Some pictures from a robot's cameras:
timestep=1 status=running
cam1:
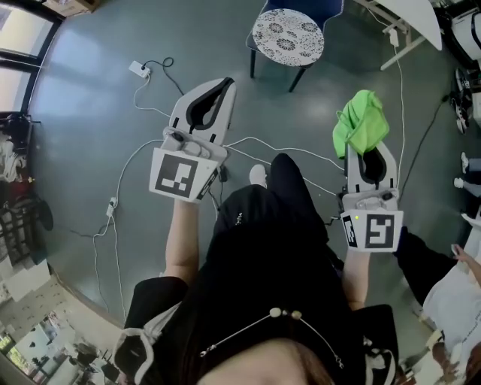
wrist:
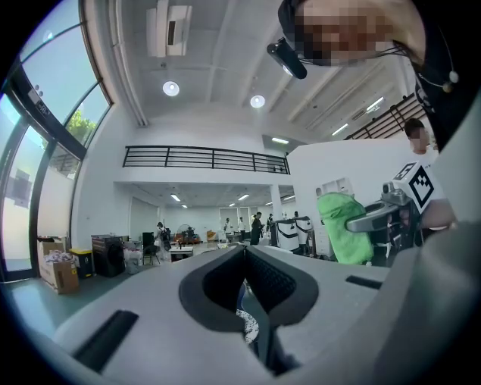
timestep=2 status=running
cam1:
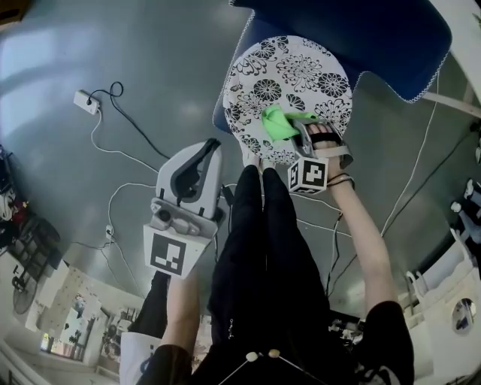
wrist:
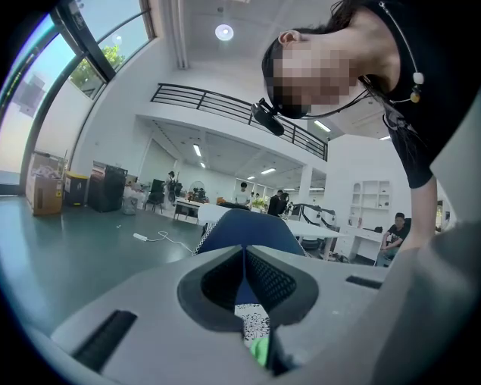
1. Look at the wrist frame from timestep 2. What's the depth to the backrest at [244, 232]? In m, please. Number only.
0.39
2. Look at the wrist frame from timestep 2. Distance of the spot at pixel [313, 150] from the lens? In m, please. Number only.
3.43
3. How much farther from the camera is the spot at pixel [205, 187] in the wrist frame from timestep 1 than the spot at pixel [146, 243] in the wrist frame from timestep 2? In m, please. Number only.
2.99
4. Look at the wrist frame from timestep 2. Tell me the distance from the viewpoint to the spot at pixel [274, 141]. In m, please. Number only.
2.92
